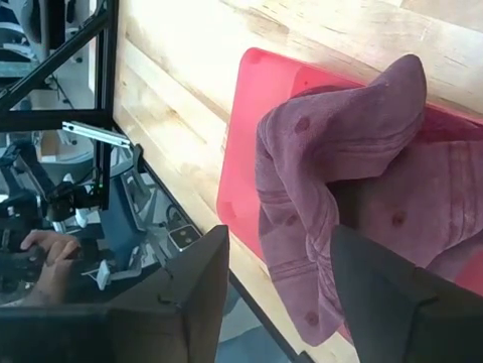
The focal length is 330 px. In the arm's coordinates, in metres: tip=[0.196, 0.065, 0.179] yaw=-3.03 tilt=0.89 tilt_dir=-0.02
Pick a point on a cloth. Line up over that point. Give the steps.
Cloth: at (441, 187)
Going straight down, the gripper lands at: (423, 188)
Error right in the image ≈ 0.007 m
Error up in the image ≈ 0.002 m
Image right, in the arm's axes = (cos(yaw), sin(yaw)) = (cos(-3.03), sin(-3.03)) = (-0.994, -0.111)
Image up, in the arm's axes = (-sin(yaw), cos(yaw)) = (0.111, -0.994)
Move = error right · image right + error up · image up = 0.007 · (-0.994, -0.111) + 0.002 · (0.111, -0.994) = (-0.007, -0.003) m
Goal = tip + move = (0.196, 0.065) + (-0.007, -0.003) = (0.189, 0.062) m
Distance to move = √((-0.007)² + (-0.003)²) = 0.008 m
Lined up already (within 0.02 m)? 0.008 < 0.02, so yes
